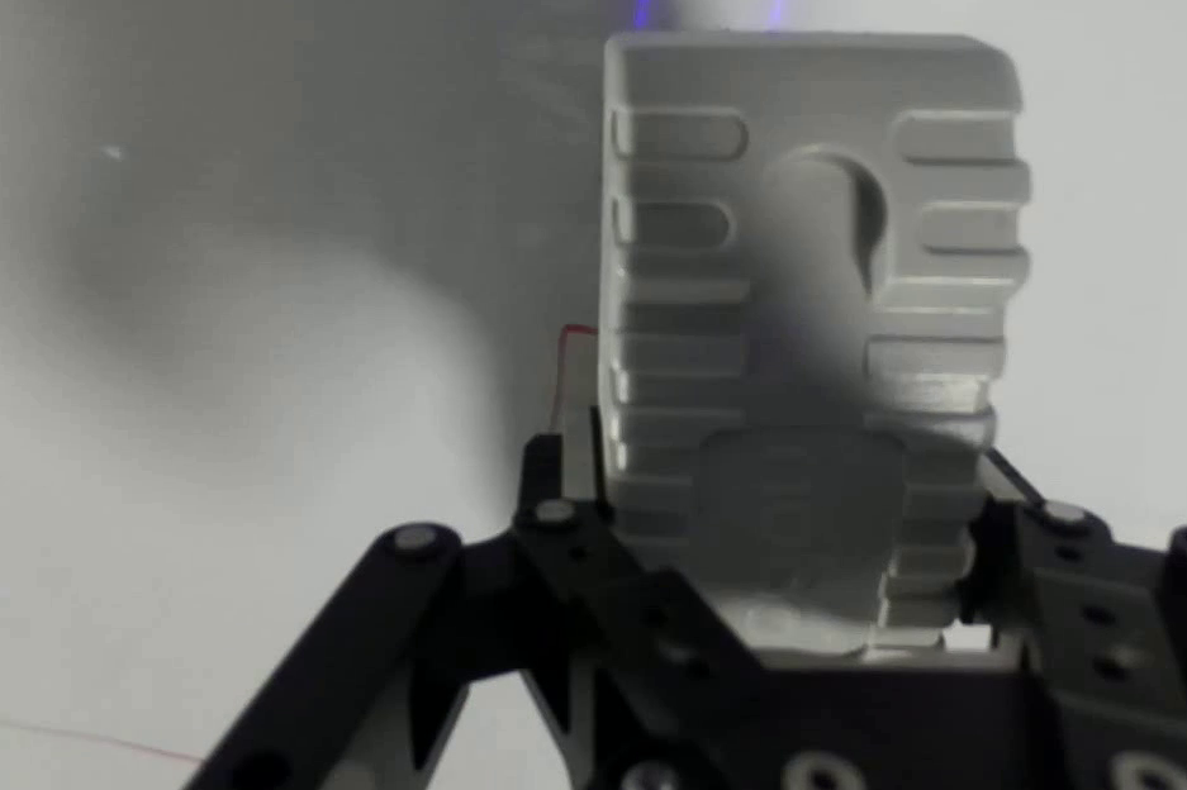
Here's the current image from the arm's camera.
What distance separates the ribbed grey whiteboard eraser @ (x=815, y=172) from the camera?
11.9cm
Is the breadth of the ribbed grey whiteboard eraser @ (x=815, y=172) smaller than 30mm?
no
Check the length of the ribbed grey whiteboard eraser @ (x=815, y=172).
8.8cm
